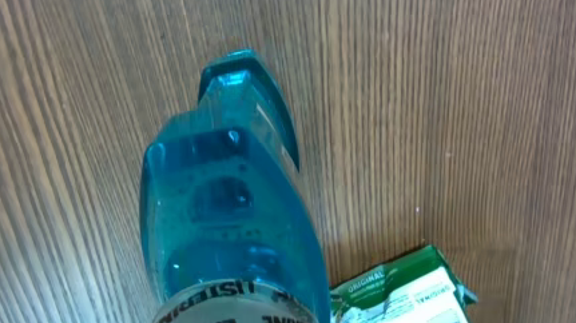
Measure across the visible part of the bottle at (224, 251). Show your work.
True size: about 3.7 cm
Edge pixels: (143, 251), (321, 251)
Size in pixels = 321 - 143 = 178 px
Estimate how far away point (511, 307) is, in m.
0.25
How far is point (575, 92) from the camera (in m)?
0.20
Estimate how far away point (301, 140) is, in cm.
21.1
